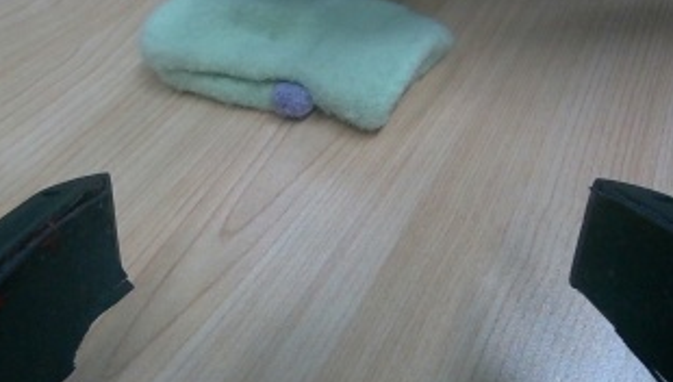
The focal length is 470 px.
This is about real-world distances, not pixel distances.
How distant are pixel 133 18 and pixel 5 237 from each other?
0.654 feet

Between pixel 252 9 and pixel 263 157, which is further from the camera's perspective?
pixel 252 9

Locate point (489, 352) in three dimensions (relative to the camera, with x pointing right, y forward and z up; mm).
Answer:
(38, 122, -40)

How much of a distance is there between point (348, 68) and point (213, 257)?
0.264 ft

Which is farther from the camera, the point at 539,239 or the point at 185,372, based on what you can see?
the point at 539,239

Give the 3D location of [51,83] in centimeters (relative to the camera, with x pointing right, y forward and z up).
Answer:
(-12.7, 19.9, 4.8)

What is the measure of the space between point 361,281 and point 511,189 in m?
0.06

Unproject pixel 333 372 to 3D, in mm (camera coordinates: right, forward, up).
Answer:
(-1, 119, -45)

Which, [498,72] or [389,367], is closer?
[389,367]

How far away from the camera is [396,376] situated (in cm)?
11.8

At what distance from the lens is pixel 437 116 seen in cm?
17.5

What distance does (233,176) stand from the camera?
0.16 metres

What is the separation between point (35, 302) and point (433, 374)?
90mm

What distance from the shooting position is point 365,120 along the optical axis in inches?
6.51

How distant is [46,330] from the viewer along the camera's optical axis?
0.07 meters

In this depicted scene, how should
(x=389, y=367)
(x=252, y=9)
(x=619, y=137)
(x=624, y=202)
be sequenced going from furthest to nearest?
(x=252, y=9) → (x=619, y=137) → (x=389, y=367) → (x=624, y=202)

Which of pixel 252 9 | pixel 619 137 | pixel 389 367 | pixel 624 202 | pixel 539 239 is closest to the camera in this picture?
pixel 624 202

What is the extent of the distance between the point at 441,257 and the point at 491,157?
44 millimetres

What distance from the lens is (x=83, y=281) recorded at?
7.7 centimetres

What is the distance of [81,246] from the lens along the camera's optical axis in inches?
3.00

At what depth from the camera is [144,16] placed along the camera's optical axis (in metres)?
0.23

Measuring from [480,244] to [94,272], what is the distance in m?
0.10

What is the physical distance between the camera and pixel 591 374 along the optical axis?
0.12 meters
